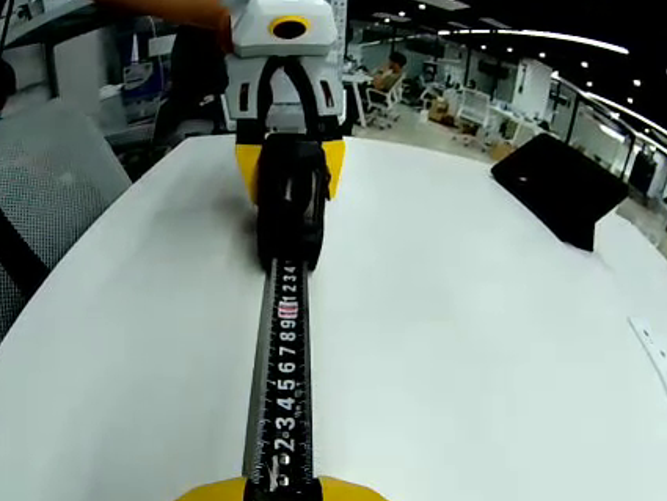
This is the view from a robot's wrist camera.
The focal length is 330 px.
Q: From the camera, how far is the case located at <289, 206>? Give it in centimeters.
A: approx. 21.3 centimeters
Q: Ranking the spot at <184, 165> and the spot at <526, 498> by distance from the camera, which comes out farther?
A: the spot at <184, 165>
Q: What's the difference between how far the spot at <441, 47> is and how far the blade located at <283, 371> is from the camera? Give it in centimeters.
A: approx. 443.2 centimeters
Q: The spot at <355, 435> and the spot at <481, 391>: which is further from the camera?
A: the spot at <481, 391>
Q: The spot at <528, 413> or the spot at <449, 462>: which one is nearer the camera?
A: the spot at <449, 462>
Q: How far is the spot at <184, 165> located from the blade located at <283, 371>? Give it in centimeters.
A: approx. 37.4 centimeters
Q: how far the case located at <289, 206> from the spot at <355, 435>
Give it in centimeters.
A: approx. 14.2 centimeters
